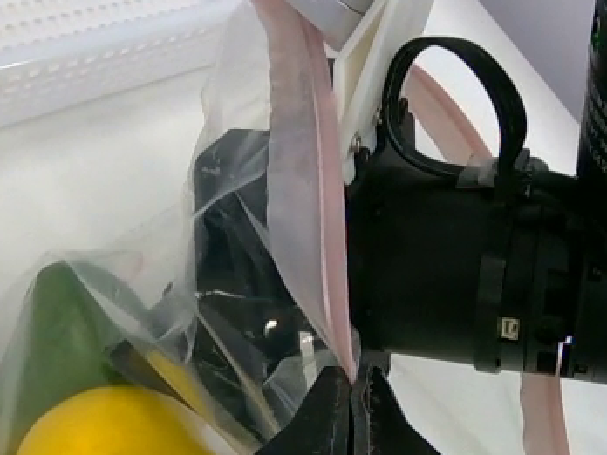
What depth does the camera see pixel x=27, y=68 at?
33.2 cm
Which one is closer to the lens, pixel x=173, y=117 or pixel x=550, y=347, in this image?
pixel x=550, y=347
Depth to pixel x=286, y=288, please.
17.0 cm
